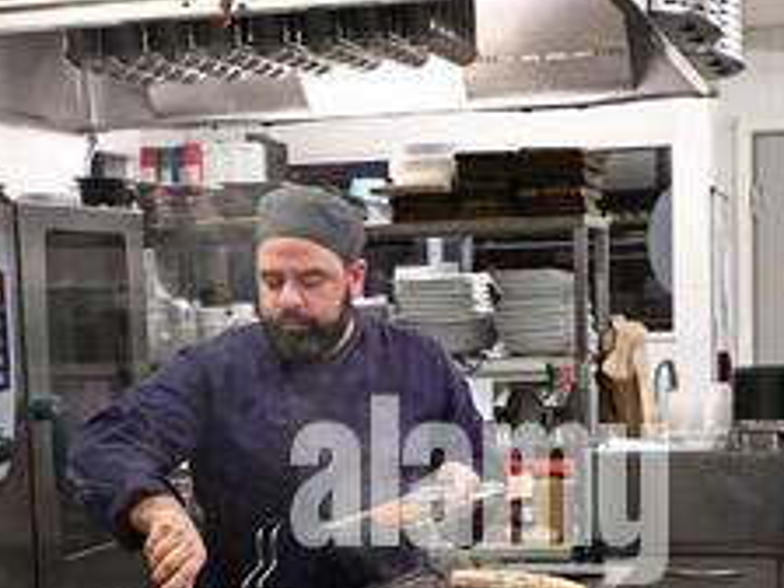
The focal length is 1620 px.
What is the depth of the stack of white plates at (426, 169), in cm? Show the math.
Endpoints: (388, 166), (455, 166)
Actual size: about 18.3 cm
Size in pixels = 455 - 388 = 67 px
Distance from the camera = focal length * actual size / size in pixels = 1620 * 18.3 / 67 = 442.5 cm
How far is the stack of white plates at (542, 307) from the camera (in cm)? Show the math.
Endpoints: (536, 268), (536, 357)
Actual size: about 24.8 cm
Size in pixels = 357 - 268 = 89 px
Distance from the camera = focal length * actual size / size in pixels = 1620 * 24.8 / 89 = 451.4 cm
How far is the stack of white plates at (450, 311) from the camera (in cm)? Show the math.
Endpoints: (393, 311), (495, 311)
Actual size: about 27.9 cm
Size in pixels = 495 - 393 = 102 px
Distance from the camera = focal length * actual size / size in pixels = 1620 * 27.9 / 102 = 443.1 cm
